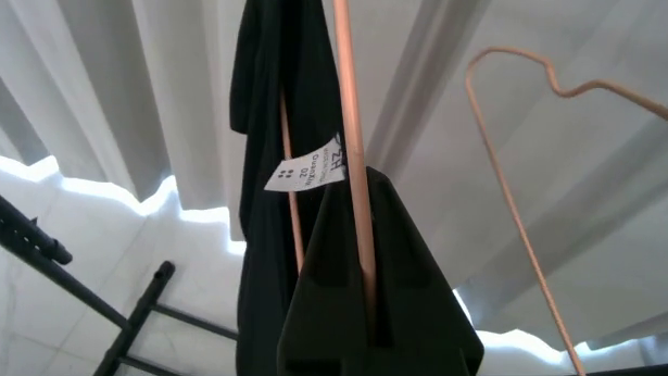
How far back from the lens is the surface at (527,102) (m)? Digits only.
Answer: 0.55
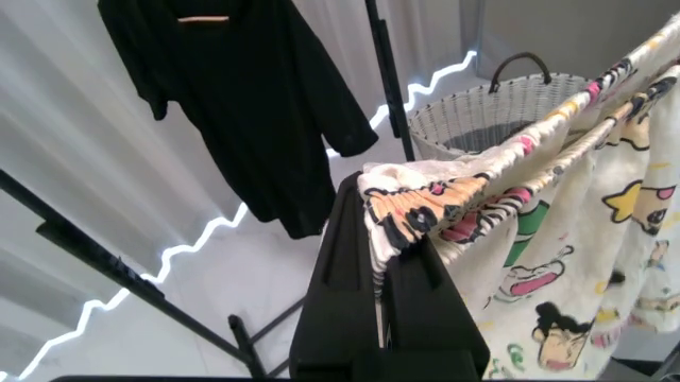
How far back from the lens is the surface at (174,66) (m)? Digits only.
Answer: 0.58
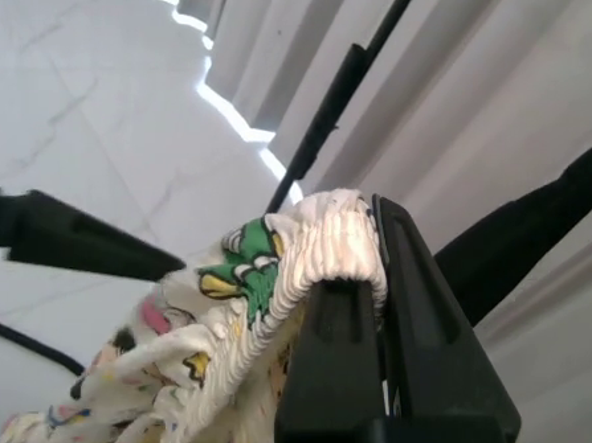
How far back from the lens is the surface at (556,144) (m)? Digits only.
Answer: 0.83
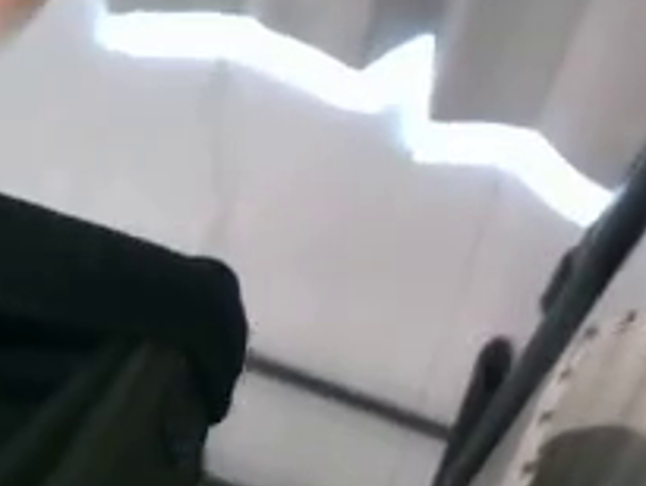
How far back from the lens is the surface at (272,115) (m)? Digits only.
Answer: 1.26
